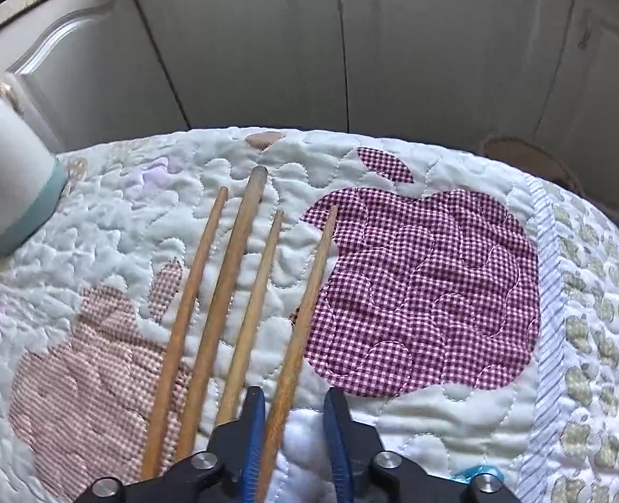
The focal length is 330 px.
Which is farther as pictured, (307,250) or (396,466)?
(307,250)

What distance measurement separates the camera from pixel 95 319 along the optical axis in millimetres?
149

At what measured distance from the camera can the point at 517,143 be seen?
24.40 inches

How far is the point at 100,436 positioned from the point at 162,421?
3.8cm

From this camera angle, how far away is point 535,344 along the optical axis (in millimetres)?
122

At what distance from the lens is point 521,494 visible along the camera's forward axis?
8.4 cm

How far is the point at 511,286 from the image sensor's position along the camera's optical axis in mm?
140

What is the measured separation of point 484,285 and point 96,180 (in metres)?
0.277

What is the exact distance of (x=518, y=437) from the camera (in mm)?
98

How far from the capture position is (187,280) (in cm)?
15.5

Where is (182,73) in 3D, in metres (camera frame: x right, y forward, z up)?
(-0.316, 0.733, 0.487)

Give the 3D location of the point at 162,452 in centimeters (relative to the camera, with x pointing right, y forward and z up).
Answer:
(-6.1, 10.7, -8.1)

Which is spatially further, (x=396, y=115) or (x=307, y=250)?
(x=396, y=115)

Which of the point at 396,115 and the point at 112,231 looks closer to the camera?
the point at 112,231

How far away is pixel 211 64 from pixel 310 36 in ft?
0.852

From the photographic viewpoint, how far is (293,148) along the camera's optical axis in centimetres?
19.5

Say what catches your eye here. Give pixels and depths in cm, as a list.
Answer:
- quilted desk (419, 432): 10.7 cm

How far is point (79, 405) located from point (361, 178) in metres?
0.193
